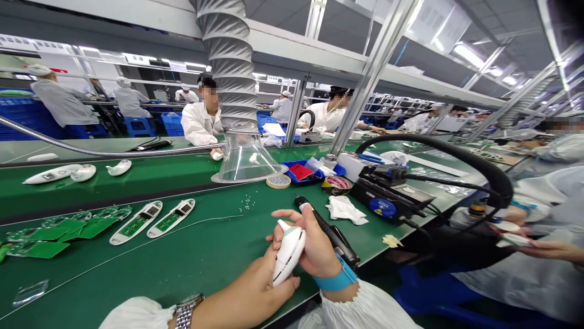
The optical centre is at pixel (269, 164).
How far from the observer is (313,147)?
1038 mm

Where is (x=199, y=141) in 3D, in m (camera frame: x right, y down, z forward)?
(-0.375, -0.163, 0.760)

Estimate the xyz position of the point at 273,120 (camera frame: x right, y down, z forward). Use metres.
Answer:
(0.102, -1.367, 3.324)

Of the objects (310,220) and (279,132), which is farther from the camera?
(279,132)

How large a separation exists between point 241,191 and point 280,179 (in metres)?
0.147

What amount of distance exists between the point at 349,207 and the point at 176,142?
1.006 m

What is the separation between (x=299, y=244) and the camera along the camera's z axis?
0.200 meters

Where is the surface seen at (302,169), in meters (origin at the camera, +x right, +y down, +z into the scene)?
(0.117, 0.022, 0.506)

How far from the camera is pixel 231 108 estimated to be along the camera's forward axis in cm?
27.0

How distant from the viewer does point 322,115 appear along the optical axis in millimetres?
1355

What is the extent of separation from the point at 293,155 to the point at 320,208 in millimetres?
722

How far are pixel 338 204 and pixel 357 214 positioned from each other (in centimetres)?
5.6

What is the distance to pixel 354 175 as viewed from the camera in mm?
547

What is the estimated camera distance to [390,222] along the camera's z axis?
1.265ft

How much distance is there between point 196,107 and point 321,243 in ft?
3.723

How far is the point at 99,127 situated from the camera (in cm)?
260.4

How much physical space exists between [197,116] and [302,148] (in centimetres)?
75.5

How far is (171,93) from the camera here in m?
3.360

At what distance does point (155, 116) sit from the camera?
4381mm
